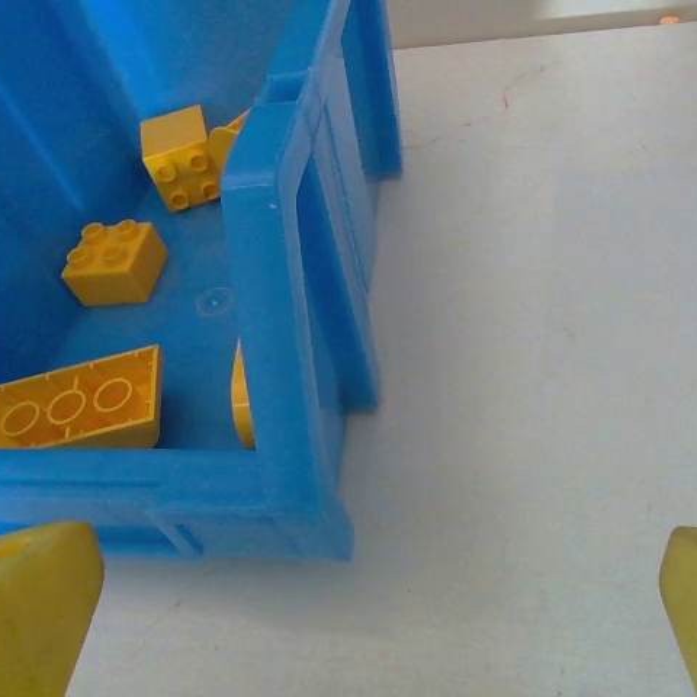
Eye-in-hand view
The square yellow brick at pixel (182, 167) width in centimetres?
Maybe 3.1 cm.
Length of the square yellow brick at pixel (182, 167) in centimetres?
4.7 cm.
